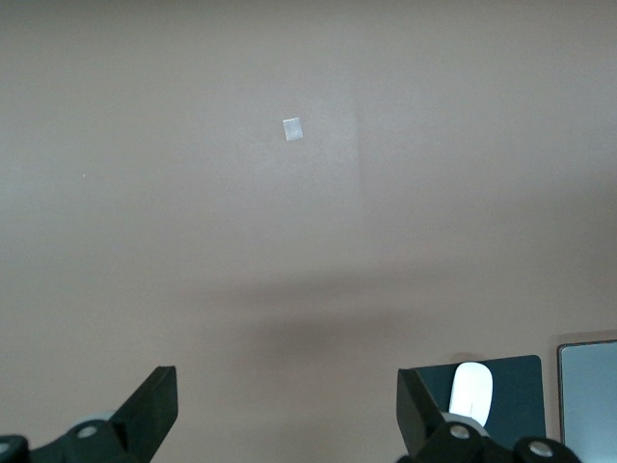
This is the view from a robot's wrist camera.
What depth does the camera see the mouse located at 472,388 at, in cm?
56.1 cm
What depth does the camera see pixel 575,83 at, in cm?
52.5 cm
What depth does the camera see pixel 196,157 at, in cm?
55.4 cm
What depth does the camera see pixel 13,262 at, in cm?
58.2 cm
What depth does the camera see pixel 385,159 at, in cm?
54.7 cm
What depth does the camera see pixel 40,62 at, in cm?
54.2 cm
